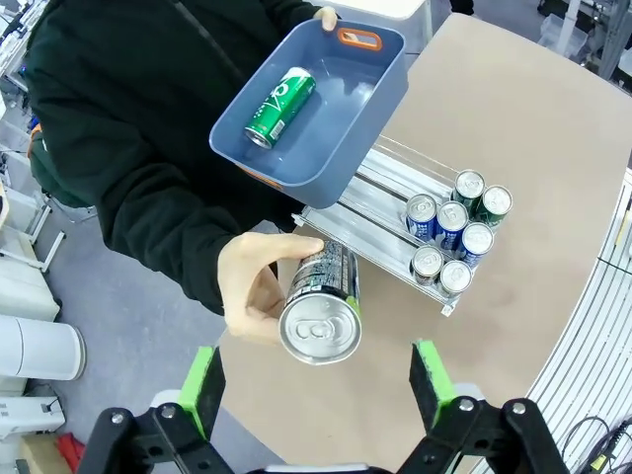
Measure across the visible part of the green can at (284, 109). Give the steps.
Real span ≈ 5.1 cm
Edges: (267, 97), (294, 116)
Span in pixels = √((294 - 267)² + (116 - 97)²) = 33 px
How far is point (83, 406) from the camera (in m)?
1.825
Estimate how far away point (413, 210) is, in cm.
57.4
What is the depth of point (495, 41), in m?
0.763
